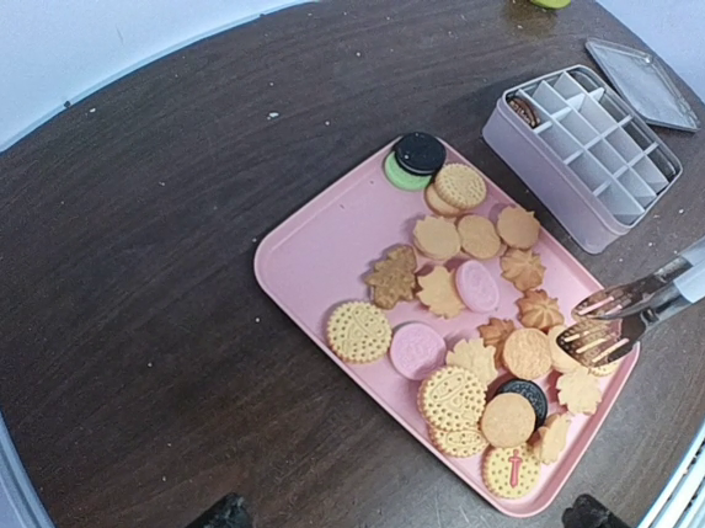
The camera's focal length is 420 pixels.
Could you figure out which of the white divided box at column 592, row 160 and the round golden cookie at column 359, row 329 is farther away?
The white divided box.
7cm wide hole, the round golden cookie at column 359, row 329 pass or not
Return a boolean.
True
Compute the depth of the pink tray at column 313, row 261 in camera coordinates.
32.3cm.
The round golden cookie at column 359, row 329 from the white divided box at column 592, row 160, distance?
27.6cm.
